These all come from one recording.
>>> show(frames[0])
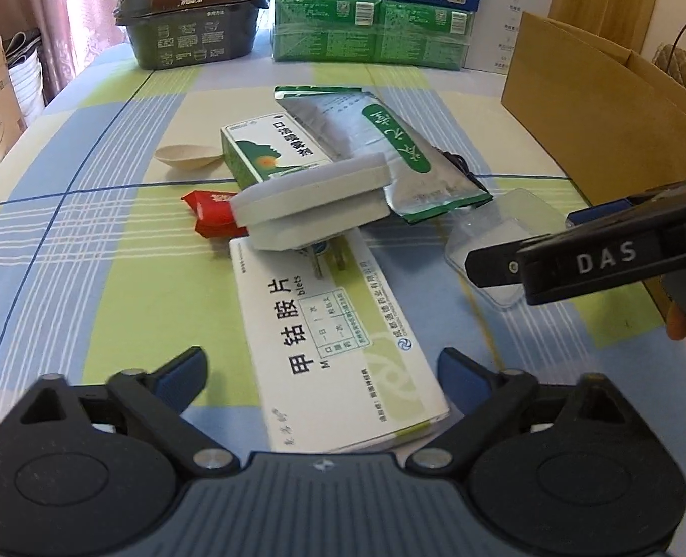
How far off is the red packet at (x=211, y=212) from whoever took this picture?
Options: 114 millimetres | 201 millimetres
201 millimetres
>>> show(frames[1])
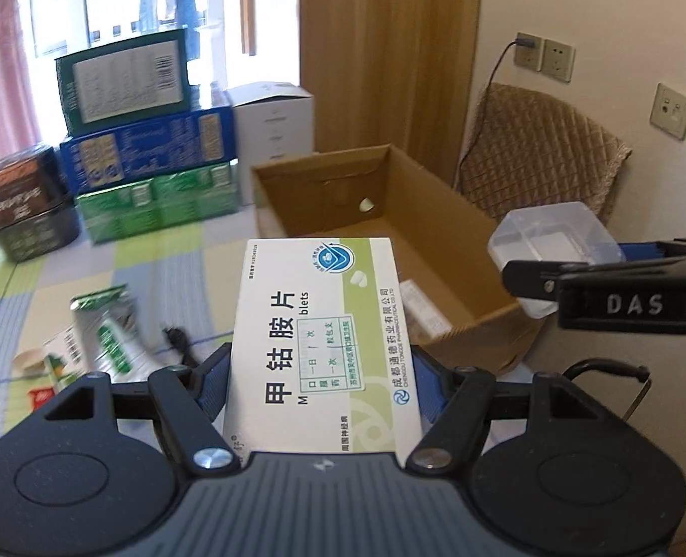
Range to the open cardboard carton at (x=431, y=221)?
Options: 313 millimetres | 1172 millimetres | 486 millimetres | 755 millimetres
486 millimetres
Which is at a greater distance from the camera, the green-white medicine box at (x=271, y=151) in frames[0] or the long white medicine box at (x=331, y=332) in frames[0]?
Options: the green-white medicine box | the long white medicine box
the green-white medicine box
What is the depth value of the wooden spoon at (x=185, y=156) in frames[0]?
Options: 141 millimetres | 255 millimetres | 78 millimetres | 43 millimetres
255 millimetres
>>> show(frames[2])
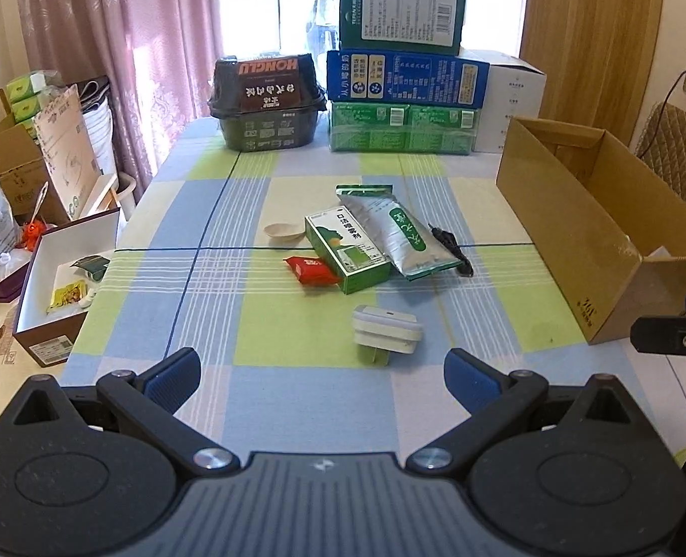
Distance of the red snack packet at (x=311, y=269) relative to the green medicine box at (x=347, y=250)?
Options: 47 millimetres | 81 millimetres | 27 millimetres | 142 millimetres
47 millimetres
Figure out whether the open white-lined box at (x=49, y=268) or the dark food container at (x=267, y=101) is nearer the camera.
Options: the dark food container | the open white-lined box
the dark food container
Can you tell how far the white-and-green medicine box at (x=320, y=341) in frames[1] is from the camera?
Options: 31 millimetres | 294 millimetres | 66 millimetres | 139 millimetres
139 millimetres
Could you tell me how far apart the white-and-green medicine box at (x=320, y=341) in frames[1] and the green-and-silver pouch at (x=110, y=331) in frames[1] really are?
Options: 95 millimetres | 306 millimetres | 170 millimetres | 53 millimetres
306 millimetres
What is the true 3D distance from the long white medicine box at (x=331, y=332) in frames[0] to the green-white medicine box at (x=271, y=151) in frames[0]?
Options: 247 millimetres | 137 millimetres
137 millimetres
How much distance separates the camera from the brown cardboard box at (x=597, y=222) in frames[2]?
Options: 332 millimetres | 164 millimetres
332 millimetres
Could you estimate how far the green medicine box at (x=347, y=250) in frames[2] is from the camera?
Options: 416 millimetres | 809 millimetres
416 millimetres
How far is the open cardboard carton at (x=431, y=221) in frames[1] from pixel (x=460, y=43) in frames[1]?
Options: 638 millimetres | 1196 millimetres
638 millimetres
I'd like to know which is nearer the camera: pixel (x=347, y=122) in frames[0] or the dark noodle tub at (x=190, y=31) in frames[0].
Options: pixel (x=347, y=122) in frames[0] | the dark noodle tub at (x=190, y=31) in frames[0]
pixel (x=347, y=122) in frames[0]
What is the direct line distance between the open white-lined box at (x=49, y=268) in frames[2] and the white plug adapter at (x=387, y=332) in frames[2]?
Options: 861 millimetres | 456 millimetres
861 millimetres
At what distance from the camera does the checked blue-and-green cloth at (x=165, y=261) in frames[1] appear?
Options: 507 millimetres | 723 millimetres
507 millimetres
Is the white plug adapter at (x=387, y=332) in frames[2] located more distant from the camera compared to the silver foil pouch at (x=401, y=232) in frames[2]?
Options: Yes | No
No
